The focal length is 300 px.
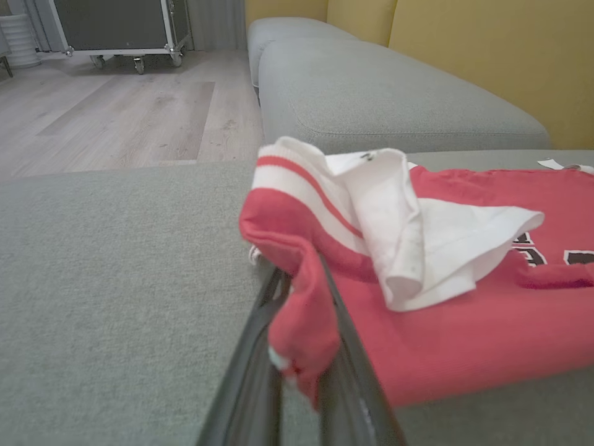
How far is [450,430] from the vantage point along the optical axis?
125mm

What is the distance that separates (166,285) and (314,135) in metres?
0.426

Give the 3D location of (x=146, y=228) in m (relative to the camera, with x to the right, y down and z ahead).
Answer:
(-0.116, 0.004, 0.232)

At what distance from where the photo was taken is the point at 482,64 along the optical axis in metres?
0.852

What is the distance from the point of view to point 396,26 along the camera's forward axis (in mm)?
1339

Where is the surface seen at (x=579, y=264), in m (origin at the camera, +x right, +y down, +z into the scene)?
(0.186, 0.027, 0.190)

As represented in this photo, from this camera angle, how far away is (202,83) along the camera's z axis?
204.7 centimetres

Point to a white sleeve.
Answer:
[409,248]

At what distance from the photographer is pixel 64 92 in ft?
5.913

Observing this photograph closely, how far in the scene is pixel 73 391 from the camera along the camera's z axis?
133 mm

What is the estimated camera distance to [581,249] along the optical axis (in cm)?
20.6

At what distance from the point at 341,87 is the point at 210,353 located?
2.110 ft

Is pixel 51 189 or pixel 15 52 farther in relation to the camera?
pixel 15 52

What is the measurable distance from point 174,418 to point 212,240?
0.119 meters

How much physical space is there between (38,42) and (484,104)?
380.8 cm

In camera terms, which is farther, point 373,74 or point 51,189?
point 373,74

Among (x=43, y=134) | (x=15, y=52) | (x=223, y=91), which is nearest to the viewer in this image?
(x=43, y=134)

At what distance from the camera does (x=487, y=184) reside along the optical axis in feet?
0.943
